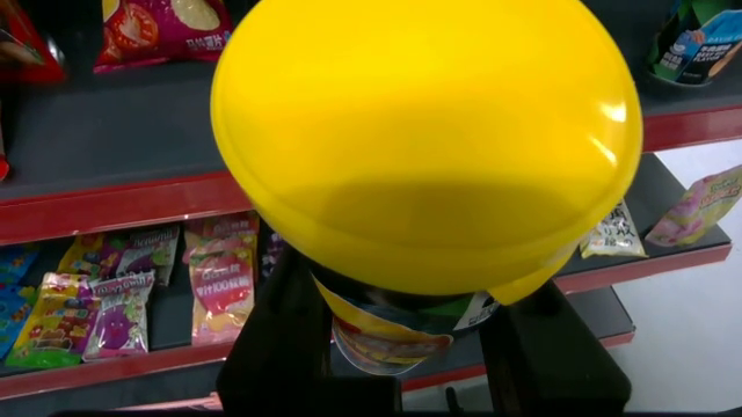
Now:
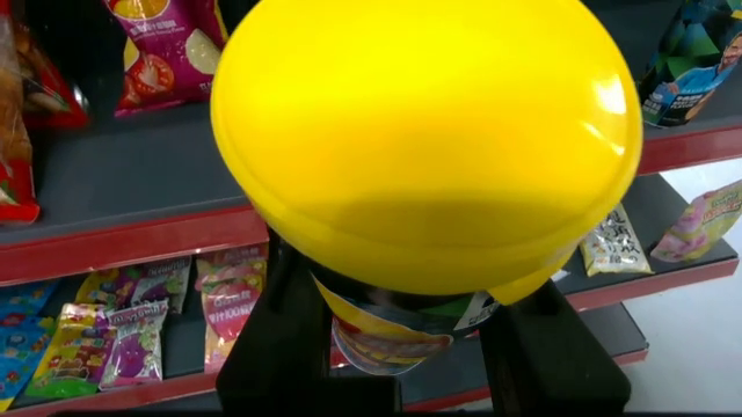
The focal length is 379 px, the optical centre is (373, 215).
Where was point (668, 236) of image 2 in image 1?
[664, 220]
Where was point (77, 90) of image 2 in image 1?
[51, 43]
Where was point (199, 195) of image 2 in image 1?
[185, 157]
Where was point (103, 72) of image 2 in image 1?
[82, 23]
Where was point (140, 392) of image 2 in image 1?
[126, 363]
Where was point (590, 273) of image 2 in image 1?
[585, 255]
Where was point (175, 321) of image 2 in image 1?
[162, 293]
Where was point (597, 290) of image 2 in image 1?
[590, 272]
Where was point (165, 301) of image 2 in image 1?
[151, 273]
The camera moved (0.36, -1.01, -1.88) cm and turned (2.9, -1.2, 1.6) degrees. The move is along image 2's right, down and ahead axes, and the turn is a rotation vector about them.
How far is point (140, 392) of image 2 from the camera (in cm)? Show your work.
Match in image 1: (126, 363)
Lens distortion: small
With the camera's turn undone = (126, 363) rotated by (-2.9, 1.2, -1.6) degrees = (136, 390)
Disparity in x = 136 - 140 = -4 px, too small to triangulate
Estimated depth: about 63.5 cm
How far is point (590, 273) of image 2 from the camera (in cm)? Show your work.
Match in image 1: (585, 255)
Lens distortion: small
With the camera's turn undone = (585, 255) rotated by (-2.9, 1.2, -1.6) degrees = (598, 269)
Disparity in x = 598 - 590 = 8 px, too small to triangulate
Estimated depth: about 75.1 cm
